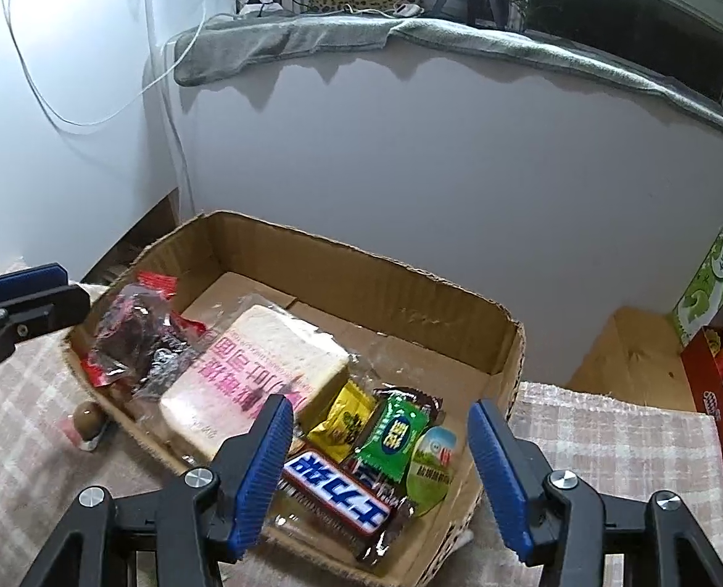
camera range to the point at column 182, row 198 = 0.76 m
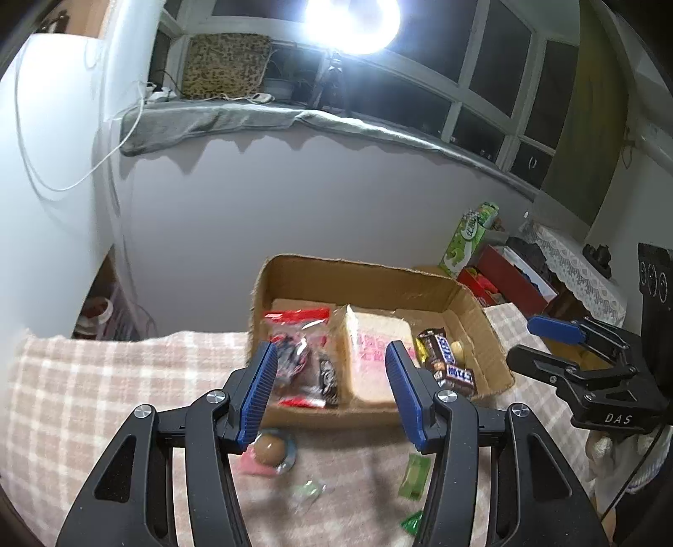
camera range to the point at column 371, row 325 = 0.26 m
